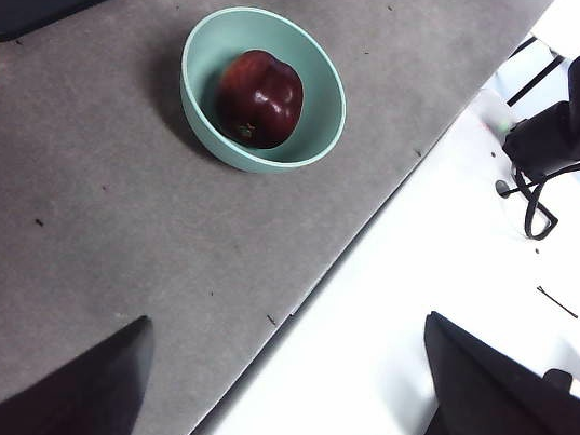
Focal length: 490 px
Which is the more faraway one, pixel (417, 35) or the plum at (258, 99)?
pixel (417, 35)
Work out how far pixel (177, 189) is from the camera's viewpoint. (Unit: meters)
~0.337 meters
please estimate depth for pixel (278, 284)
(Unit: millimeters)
~349 millimeters
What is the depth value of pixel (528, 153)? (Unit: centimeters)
~48.1 centimeters
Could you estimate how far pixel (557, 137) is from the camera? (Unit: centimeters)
~44.5 centimeters
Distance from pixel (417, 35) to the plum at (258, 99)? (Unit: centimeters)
~25.7 centimeters
